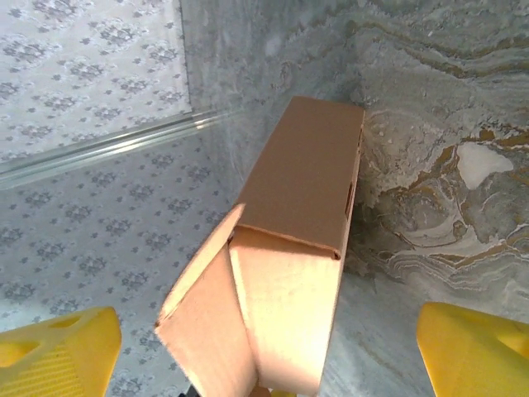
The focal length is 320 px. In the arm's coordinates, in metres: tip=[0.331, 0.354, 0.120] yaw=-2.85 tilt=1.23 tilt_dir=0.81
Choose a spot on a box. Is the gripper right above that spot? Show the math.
Box: pixel (289, 248)
Going straight down, the gripper lands at: (519, 208)
Offset right in the image ≈ -0.019 m
Offset up in the image ≈ 0.000 m
Image right, in the arm's axes = (cos(yaw), sin(yaw)) = (cos(-2.85), sin(-2.85)) = (-0.958, -0.287)
Image up, in the arm's axes = (-sin(yaw), cos(yaw)) = (0.287, -0.958)
Move = offset right × image right + offset up × image up = -0.019 × (-0.958, -0.287) + 0.000 × (0.287, -0.958) = (0.018, 0.005) m
Target = tip + move = (0.331, 0.354) + (0.018, 0.005) = (0.349, 0.359) m
Length of the move = √(0.018² + 0.005²) = 0.019 m
Lined up (within 0.02 m)? 0.019 < 0.02, so yes
